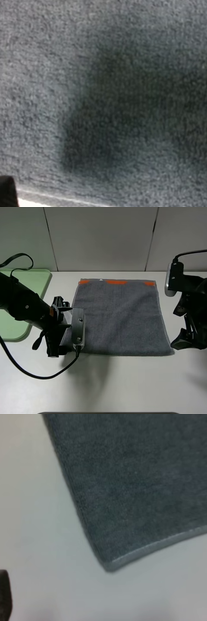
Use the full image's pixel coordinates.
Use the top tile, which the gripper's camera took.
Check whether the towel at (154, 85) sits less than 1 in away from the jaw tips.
No
